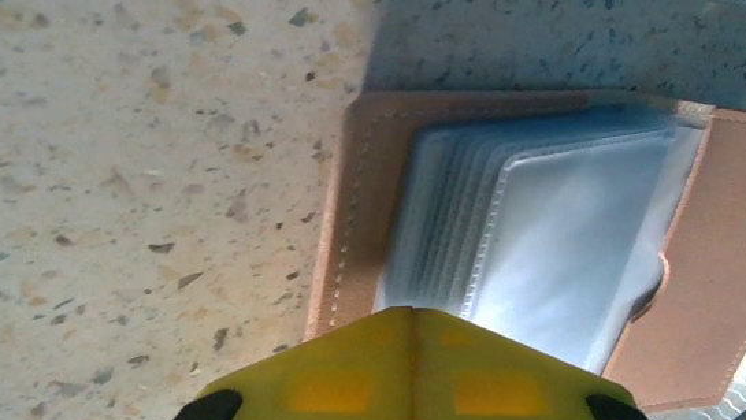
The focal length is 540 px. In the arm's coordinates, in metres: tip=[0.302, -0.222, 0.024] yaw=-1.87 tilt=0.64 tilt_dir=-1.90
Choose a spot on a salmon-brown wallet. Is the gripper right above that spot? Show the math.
Salmon-brown wallet: pixel (357, 212)
Spot straight below the gripper: (369, 290)
Error right in the picture ≈ -0.004 m
Error up in the picture ≈ 0.024 m
Picture right, in the arm's axes = (cos(yaw), sin(yaw)) = (cos(-1.87), sin(-1.87)) = (-0.295, -0.956)
Picture up, in the arm's axes = (-sin(yaw), cos(yaw)) = (0.956, -0.295)
Move = error right × picture right + error up × picture up = -0.004 × (-0.295, -0.956) + 0.024 × (0.956, -0.295) = (0.024, -0.003) m
Target = tip + move = (0.302, -0.222) + (0.024, -0.003) = (0.326, -0.225) m
Distance to move = √(0.024² + (-0.003)²) = 0.024 m
Lined up (within 0.02 m)? 0.024 ≥ 0.02, so no
